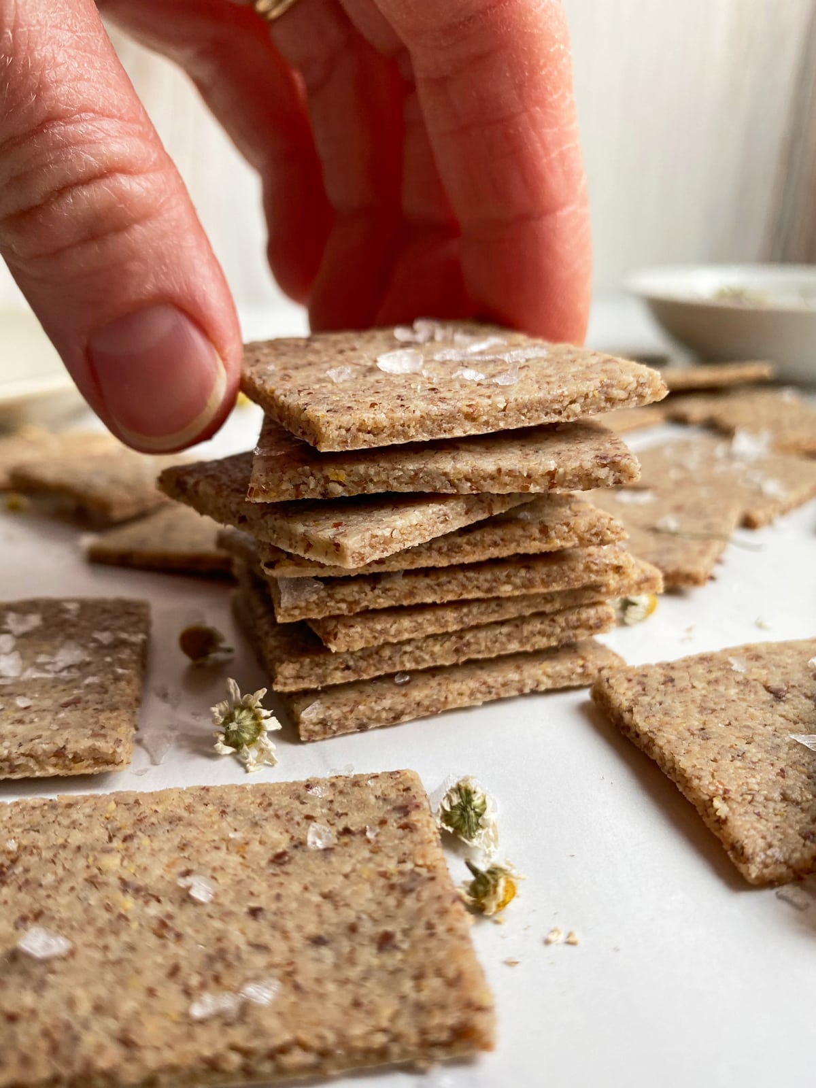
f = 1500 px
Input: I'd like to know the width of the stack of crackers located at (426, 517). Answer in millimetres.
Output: 54 millimetres.
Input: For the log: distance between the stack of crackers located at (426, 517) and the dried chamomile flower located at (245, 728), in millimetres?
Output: 32 millimetres.
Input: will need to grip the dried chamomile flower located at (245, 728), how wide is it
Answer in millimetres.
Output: 7 millimetres.
